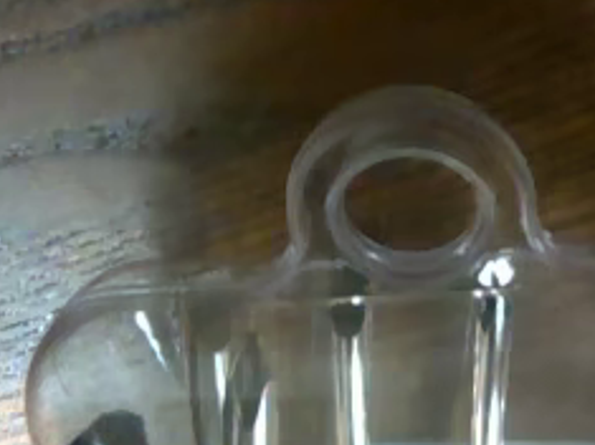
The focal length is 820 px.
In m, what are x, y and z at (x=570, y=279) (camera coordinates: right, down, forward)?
(0.026, 0.005, 0.075)

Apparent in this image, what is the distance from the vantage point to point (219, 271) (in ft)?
0.274

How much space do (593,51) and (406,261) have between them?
26mm

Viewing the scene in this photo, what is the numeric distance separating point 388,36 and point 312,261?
22mm

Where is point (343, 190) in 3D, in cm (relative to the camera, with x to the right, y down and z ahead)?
(0.5, -0.3, 7.8)

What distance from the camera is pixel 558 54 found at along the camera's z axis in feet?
0.238

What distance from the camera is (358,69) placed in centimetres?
7.7

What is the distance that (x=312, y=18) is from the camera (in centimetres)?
7.5

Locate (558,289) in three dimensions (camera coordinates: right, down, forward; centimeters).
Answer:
(2.4, 0.6, 7.5)

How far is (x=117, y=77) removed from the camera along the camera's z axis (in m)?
0.083

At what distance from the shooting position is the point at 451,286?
76 millimetres

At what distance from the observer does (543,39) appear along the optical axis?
2.83 inches

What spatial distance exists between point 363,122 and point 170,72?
2.0cm

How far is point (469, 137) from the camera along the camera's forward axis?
7.3cm

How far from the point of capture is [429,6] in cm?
7.2

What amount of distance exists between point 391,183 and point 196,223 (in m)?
0.026
